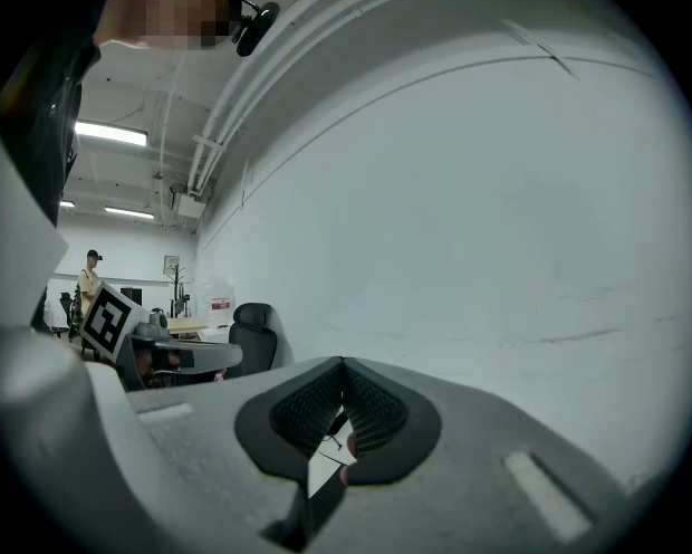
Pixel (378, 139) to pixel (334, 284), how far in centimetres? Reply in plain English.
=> Pixel (334, 284) lies at a distance from pixel (378, 139) of about 66.2 centimeters.
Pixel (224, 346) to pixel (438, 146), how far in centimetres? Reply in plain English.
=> Pixel (438, 146) lies at a distance from pixel (224, 346) of about 77.1 centimeters.
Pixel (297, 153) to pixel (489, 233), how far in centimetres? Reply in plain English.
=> Pixel (489, 233) lies at a distance from pixel (297, 153) of about 115.9 centimeters.
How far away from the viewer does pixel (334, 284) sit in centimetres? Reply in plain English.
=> As far as I can tell, pixel (334, 284) is 70.6 centimeters from the camera.
